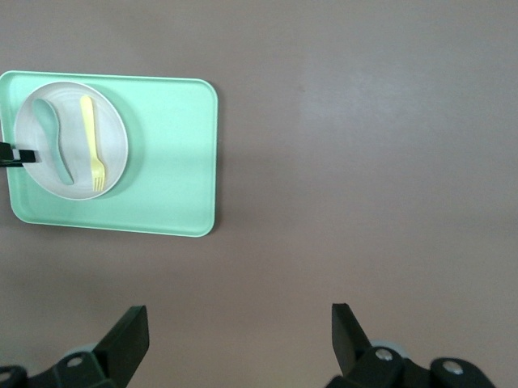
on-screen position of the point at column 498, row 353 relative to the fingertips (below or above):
Below.
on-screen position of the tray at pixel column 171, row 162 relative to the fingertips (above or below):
Above.
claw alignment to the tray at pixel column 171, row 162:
0.139 m to the left, 0.073 m up.
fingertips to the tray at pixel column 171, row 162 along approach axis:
0.383 m.
